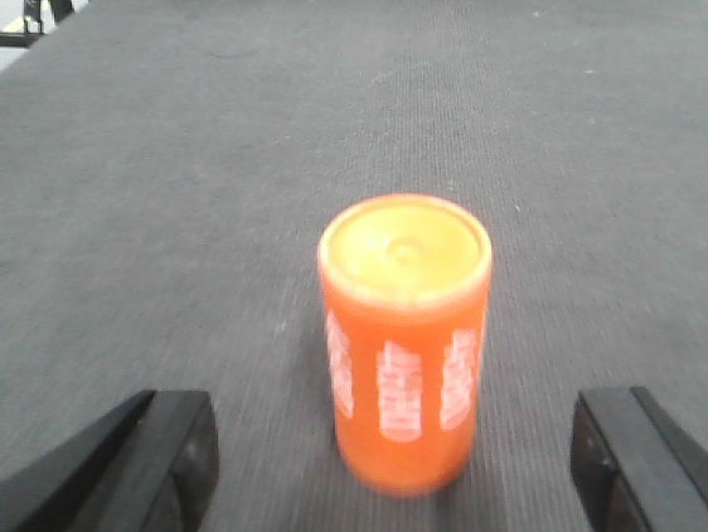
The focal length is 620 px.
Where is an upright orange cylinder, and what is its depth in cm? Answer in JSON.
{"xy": [403, 341], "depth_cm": 14.7}
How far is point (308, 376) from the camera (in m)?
0.218
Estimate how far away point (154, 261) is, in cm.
26.5
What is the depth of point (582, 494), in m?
0.109
